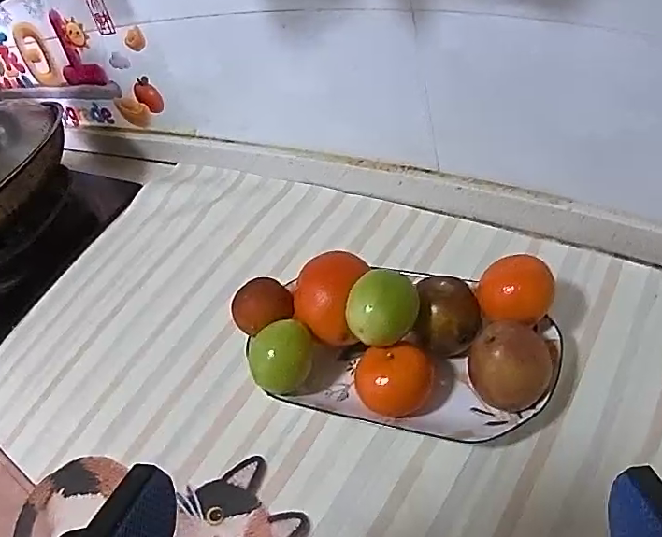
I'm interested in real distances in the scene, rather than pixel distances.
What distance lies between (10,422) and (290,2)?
21.67 inches

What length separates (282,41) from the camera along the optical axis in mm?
595

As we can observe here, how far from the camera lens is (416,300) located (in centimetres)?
44.7

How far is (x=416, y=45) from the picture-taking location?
510 millimetres

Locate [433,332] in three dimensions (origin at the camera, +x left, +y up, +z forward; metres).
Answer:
(-0.082, -0.051, 0.461)

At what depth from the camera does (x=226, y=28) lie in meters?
0.621

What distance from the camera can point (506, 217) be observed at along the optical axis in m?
0.586

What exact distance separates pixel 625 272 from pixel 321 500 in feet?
1.171

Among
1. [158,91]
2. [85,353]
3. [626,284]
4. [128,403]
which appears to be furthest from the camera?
[158,91]

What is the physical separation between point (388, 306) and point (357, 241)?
0.690ft

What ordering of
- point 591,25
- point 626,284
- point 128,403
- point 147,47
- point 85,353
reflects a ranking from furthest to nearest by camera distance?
point 147,47
point 85,353
point 128,403
point 626,284
point 591,25

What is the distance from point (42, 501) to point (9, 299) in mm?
352

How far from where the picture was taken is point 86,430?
544 mm

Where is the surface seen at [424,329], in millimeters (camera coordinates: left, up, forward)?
(-76, -49, 464)

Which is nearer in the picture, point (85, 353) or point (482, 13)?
point (482, 13)

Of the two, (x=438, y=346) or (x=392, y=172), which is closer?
(x=438, y=346)

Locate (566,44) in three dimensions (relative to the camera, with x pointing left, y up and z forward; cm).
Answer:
(-18.8, 18.9, 42.3)

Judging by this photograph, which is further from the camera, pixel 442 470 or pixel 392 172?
pixel 392 172

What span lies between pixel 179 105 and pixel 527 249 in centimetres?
51.5

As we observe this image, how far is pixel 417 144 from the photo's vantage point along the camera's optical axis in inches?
23.72

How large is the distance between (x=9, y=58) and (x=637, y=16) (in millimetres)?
1057

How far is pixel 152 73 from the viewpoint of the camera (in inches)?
29.83

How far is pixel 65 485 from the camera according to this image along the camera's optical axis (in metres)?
0.502
